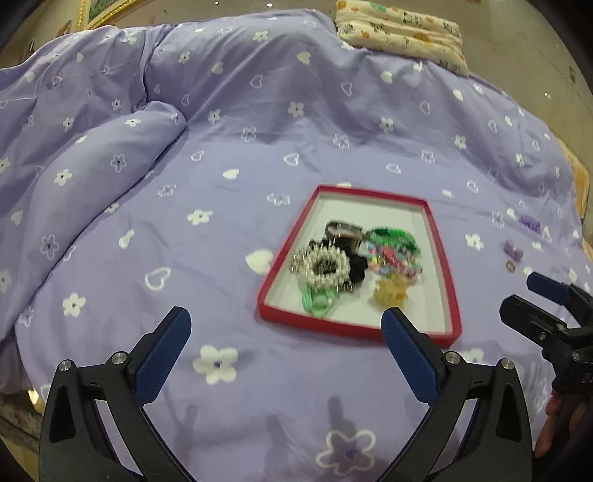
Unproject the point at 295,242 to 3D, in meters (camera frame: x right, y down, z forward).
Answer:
(0.013, -0.003, 0.316)

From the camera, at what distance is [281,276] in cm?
27.1

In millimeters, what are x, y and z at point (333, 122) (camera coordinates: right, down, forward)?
(119, -307, 514)

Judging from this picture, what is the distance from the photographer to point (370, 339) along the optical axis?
193mm

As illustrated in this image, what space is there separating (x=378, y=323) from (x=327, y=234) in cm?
15.0

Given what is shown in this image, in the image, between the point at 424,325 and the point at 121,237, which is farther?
the point at 121,237

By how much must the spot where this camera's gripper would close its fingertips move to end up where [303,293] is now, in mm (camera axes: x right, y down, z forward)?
(20, 20, 121)

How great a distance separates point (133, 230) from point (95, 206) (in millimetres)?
142

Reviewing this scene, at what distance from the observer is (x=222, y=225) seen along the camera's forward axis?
1.143ft

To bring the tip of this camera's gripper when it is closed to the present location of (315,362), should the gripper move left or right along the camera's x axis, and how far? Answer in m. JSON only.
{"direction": "right", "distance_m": 0.026}

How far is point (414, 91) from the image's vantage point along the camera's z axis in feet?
1.511

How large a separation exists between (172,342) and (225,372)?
0.391 ft

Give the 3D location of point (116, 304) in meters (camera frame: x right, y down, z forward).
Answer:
(-0.212, 0.075, 0.221)

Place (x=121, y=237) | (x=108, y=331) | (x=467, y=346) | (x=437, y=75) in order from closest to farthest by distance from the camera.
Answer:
(x=467, y=346) < (x=108, y=331) < (x=121, y=237) < (x=437, y=75)

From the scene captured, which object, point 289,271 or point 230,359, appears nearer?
point 230,359

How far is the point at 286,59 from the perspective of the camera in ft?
1.470

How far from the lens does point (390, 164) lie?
1.579ft

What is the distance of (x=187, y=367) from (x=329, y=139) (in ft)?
1.785

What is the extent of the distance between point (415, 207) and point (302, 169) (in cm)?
25.2

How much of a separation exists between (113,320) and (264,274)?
0.661 feet

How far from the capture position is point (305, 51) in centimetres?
43.2

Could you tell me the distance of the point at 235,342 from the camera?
0.202m

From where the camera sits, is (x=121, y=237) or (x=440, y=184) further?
(x=440, y=184)

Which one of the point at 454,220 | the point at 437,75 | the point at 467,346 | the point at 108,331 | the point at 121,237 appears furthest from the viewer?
the point at 437,75

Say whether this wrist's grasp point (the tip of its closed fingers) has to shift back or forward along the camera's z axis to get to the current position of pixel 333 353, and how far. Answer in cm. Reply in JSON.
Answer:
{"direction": "forward", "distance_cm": 5.6}

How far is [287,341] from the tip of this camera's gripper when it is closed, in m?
0.097

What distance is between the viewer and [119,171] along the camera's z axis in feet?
1.302
